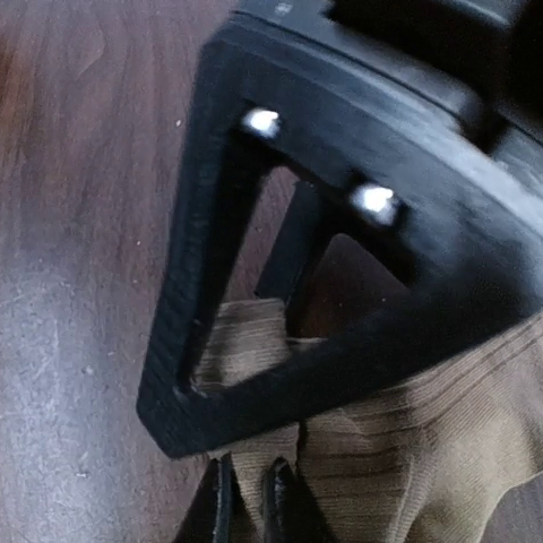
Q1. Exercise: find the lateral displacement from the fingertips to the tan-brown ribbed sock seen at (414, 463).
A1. Should be 2.0 in right.

